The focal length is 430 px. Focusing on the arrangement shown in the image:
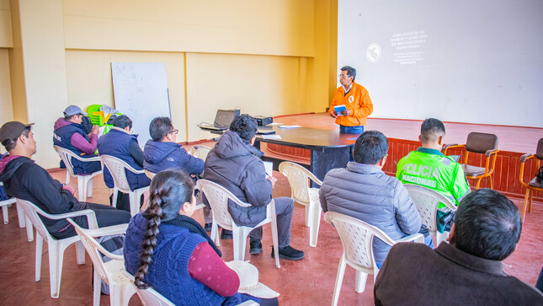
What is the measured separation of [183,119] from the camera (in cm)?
905

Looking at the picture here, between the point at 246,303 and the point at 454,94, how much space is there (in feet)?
26.5

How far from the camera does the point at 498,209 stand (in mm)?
1331

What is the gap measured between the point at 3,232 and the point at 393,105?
7.89m

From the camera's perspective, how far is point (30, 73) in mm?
6387

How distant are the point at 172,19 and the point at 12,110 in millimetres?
3261

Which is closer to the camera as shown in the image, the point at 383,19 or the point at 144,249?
the point at 144,249

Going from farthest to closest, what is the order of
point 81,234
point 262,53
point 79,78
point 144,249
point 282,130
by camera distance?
1. point 262,53
2. point 79,78
3. point 282,130
4. point 81,234
5. point 144,249

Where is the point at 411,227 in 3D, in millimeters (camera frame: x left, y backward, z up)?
(-813, -2479, -431)

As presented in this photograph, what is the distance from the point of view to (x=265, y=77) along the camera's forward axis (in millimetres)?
11086

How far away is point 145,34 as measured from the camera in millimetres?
7863

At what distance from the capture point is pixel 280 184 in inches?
236

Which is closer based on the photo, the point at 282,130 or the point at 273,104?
the point at 282,130

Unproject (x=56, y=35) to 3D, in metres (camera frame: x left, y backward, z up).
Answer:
(3.35, -6.64, 1.82)

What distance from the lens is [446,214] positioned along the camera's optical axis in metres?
2.98

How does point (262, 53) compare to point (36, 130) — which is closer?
point (36, 130)

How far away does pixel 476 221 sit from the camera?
133 centimetres

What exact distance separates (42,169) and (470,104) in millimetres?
8006

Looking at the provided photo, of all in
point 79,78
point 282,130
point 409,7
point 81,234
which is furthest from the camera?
point 409,7

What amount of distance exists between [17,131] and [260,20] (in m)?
7.98

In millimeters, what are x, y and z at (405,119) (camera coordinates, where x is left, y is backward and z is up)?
(-3003, -9555, 756)

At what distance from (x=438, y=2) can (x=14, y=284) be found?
8.39 metres

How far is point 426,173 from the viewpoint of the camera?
3.05 m
